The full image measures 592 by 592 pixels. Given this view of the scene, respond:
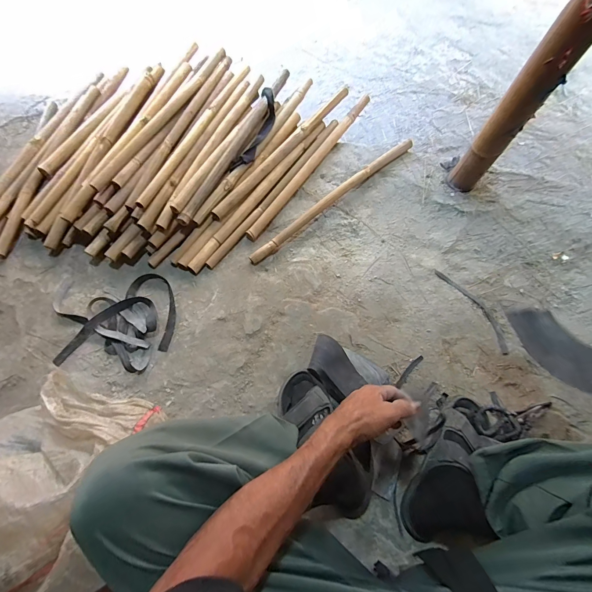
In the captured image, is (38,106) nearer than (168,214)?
No

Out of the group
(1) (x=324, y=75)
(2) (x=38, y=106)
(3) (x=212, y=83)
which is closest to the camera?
(3) (x=212, y=83)

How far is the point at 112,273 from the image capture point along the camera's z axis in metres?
0.887

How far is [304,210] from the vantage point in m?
0.961

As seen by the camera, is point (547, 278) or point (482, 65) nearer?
point (547, 278)

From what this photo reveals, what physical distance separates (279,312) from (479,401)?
1.709ft

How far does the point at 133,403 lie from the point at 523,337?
2.662ft

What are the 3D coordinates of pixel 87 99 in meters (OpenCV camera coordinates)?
(-0.740, -0.696, 1.103)

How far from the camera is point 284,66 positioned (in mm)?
1829

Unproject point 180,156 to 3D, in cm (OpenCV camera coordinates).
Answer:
(-34.1, -41.0, 91.6)

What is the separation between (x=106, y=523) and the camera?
289 mm

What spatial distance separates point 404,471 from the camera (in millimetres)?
684

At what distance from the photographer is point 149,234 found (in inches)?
34.19

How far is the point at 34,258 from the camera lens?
2.976 ft

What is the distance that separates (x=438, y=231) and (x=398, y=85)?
1301 millimetres

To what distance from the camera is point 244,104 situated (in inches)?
39.85

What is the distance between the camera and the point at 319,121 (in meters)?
1.021

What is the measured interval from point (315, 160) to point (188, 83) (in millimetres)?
485

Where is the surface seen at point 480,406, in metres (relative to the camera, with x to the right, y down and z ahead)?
(0.412, 0.248, 0.695)

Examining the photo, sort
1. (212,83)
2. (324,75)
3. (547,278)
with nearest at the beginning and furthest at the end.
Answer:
(547,278) → (212,83) → (324,75)

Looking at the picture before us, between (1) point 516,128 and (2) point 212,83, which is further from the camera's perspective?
(2) point 212,83

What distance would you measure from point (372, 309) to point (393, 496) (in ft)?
1.366

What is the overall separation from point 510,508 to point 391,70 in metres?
2.120
